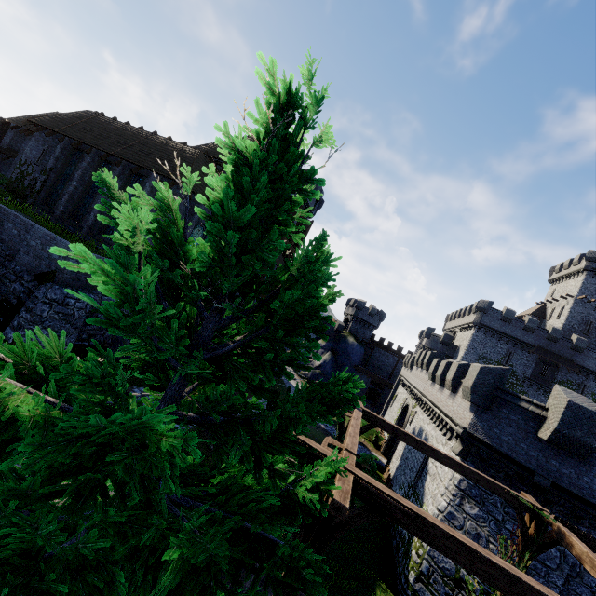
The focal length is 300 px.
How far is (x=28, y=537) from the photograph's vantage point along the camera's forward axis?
1.16 meters

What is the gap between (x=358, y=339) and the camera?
191ft

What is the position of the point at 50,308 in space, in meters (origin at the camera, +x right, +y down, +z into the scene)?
(-11.17, 0.48, 13.46)

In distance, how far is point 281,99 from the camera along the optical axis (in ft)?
8.82

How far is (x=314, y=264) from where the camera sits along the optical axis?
2533 mm

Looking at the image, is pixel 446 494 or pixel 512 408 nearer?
pixel 512 408

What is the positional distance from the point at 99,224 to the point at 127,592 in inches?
915

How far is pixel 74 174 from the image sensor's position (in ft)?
69.8

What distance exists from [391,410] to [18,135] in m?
51.7

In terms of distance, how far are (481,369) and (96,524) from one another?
16.2 m

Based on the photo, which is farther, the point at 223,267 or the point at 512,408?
the point at 512,408

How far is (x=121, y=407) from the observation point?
1.31 m

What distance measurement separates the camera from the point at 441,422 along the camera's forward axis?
18703 millimetres

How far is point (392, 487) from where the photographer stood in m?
23.4

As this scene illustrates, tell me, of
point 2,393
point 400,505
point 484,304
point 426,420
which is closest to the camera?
point 2,393

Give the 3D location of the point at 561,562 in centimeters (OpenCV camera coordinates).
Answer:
(1010, 1017, 1144)

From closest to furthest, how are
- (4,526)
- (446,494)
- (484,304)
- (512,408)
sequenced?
(4,526), (512,408), (446,494), (484,304)

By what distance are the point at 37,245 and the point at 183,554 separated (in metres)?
18.8

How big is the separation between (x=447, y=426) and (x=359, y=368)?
3786 centimetres

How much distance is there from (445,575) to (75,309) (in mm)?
20630

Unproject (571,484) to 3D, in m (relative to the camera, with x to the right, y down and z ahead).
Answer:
(10.42, 7.12, 11.36)

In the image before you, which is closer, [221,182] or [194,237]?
[221,182]

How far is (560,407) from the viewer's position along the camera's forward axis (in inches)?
457
